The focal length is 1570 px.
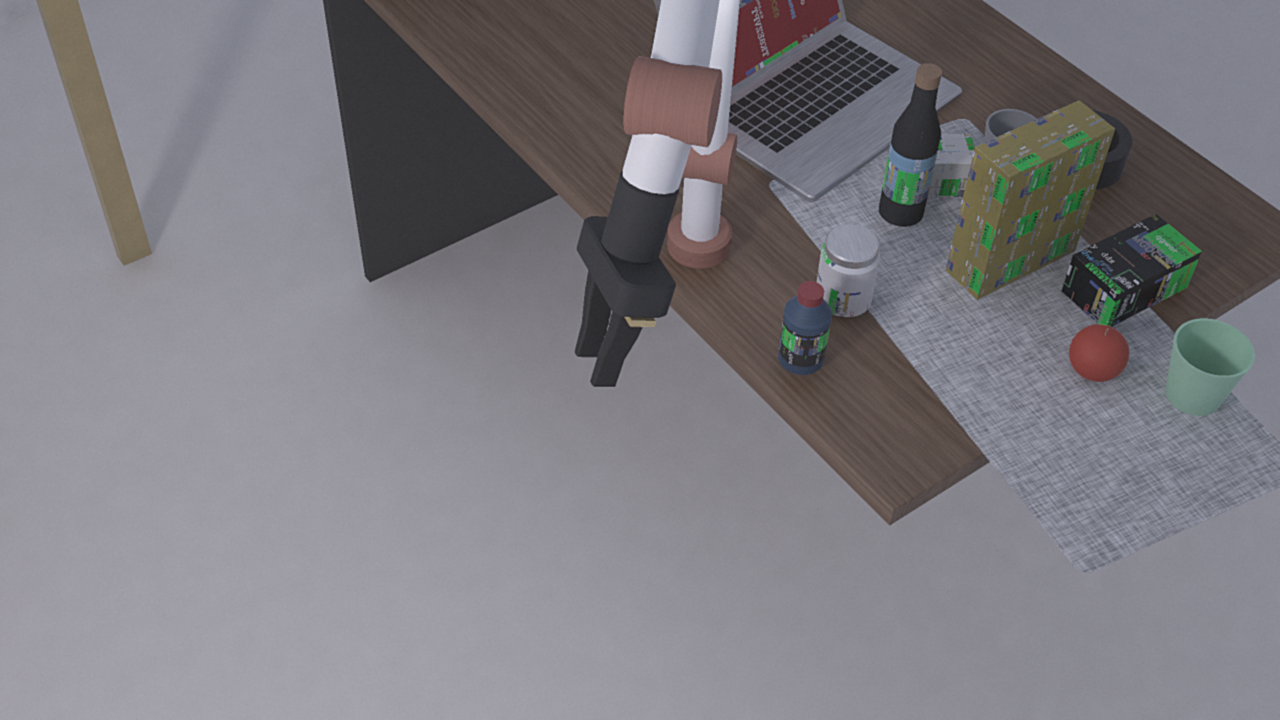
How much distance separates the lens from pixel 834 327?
1.934m

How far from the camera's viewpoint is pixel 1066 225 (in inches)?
77.57

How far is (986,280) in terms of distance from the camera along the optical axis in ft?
6.392

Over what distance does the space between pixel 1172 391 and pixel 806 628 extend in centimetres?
84.0

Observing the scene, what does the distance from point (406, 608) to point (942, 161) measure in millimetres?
1106

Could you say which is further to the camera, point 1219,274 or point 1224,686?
point 1224,686

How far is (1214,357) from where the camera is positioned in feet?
6.120

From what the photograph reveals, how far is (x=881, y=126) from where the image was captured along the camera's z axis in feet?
7.114

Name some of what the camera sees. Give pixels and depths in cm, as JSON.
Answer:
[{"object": "cup", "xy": [1210, 356], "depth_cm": 186.8}]

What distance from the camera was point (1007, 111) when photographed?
2.063 meters

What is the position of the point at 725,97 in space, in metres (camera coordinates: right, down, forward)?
(0.099, -0.303, 1.819)

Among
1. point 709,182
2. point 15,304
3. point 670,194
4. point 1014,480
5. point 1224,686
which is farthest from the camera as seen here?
point 15,304

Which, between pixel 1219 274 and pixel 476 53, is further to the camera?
pixel 476 53

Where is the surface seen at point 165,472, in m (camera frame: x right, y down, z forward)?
(-0.806, 0.191, 2.674)

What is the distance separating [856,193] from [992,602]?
80.9 centimetres

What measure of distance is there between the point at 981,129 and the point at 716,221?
0.464 metres

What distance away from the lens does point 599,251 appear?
51.63 inches

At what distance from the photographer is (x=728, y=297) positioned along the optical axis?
77.31 inches
